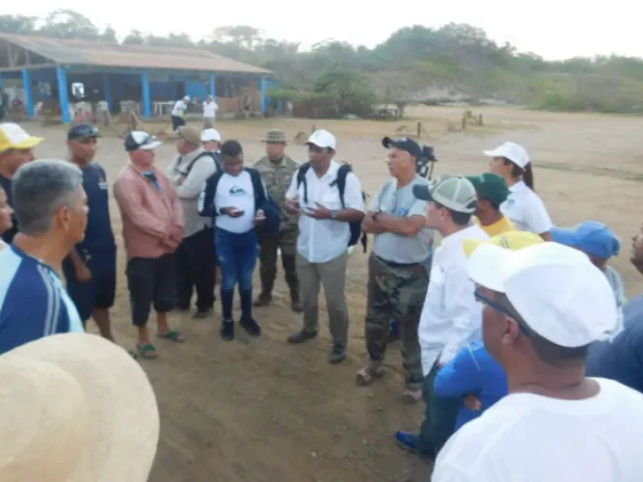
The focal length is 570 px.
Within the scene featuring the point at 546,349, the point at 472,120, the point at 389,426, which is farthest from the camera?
the point at 472,120

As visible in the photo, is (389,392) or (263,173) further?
(263,173)

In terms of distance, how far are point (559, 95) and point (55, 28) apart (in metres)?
62.9

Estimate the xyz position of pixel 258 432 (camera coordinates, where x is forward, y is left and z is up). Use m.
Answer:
(3.78, 0.42, -1.27)

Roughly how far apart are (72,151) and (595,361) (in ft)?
12.4

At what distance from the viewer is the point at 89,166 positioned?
431 centimetres

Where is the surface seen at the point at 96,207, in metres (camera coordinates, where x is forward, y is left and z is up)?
(4.27, 1.70, 0.25)

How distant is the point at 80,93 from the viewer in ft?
87.8

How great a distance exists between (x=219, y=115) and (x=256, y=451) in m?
27.1

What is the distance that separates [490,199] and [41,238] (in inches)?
92.3

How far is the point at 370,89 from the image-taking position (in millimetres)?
31957

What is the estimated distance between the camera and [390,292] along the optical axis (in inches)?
162

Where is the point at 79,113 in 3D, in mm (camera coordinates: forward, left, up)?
(24705, 10624, 5612)

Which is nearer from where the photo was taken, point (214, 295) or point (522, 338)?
point (522, 338)

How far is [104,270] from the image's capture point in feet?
14.3

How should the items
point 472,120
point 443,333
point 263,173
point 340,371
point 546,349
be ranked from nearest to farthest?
point 546,349, point 443,333, point 340,371, point 263,173, point 472,120

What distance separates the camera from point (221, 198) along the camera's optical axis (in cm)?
500

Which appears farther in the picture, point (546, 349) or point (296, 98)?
point (296, 98)

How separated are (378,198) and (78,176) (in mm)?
2384

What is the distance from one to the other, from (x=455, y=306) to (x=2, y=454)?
7.02ft

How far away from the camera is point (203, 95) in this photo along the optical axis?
104 ft

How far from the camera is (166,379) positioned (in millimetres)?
4410

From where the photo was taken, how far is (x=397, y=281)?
13.3ft
